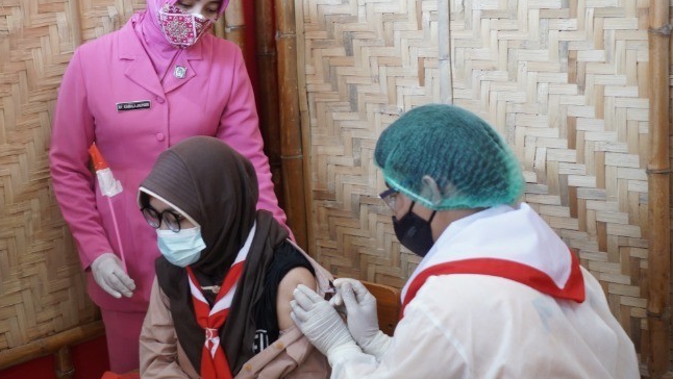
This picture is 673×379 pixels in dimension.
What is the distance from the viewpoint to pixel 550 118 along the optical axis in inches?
120

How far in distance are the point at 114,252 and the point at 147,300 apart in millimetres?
196

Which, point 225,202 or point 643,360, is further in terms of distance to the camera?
point 643,360

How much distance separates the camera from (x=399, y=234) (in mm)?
2151

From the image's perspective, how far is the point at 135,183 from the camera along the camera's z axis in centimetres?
295

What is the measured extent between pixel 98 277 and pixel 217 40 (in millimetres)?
916

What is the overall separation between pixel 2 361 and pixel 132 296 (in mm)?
579

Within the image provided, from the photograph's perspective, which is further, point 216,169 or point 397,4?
point 397,4

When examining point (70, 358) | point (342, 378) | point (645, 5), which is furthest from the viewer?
point (70, 358)

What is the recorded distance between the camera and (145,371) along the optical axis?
2.48m

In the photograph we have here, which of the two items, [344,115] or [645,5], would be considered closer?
[645,5]

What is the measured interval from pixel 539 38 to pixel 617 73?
265 mm

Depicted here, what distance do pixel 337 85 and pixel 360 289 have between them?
1.33 meters

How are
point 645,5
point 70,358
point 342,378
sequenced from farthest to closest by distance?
point 70,358
point 645,5
point 342,378

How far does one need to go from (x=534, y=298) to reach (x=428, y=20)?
5.48ft

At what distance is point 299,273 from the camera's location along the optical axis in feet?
7.78

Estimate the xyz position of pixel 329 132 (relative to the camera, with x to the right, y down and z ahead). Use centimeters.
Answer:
(-3, -22, 356)

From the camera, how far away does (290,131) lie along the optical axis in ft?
11.9

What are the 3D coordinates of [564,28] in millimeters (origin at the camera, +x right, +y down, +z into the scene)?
(699, -503, 2957)

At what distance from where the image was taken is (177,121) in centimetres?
294

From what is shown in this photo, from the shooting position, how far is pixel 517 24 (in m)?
3.04

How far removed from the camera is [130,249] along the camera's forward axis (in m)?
2.97

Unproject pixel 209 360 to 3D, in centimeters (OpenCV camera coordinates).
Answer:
(-33, 44, 236)
